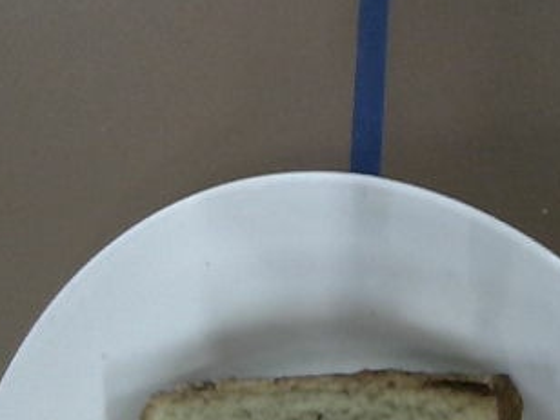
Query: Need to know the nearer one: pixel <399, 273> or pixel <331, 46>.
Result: pixel <399, 273>
